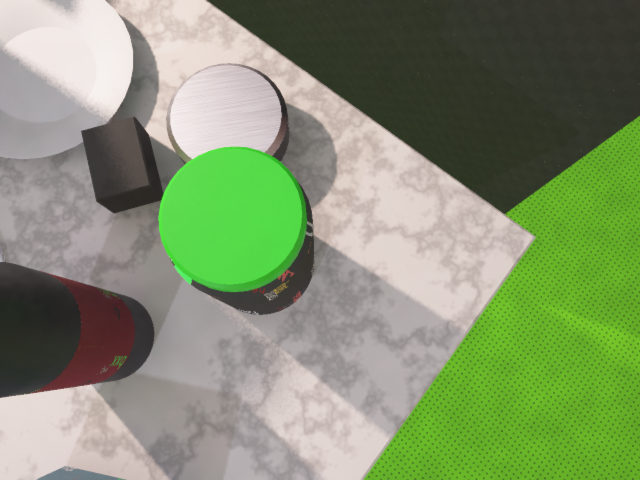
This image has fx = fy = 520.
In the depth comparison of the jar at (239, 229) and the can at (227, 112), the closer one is the jar.
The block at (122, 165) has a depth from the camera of 35 cm.
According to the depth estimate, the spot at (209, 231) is 24 cm from the camera.
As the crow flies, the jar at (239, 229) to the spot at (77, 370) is 11 cm.
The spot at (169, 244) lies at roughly 24 cm from the camera.
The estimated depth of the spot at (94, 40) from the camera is 40 cm.
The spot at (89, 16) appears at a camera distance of 40 cm.
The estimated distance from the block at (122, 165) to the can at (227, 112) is 8 cm.
